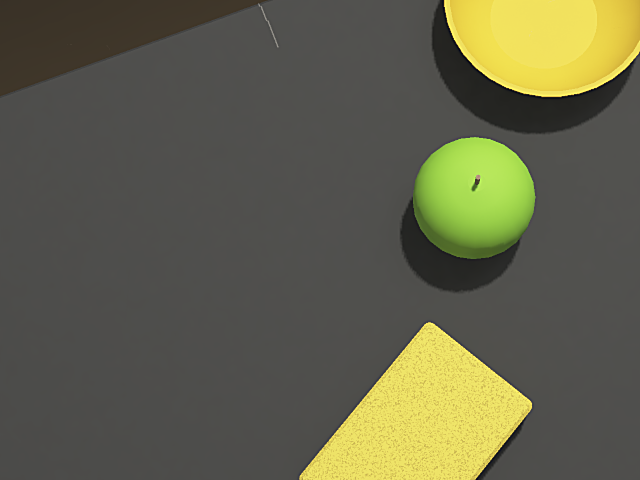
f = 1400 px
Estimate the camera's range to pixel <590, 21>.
Approximately 31.6 in
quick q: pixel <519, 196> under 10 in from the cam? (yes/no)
No
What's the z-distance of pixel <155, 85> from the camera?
Approximately 31.9 in
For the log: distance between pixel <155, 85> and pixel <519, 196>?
Approximately 8.8 in
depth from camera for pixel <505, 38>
Approximately 31.6 in
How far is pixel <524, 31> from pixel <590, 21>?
Approximately 1.5 in
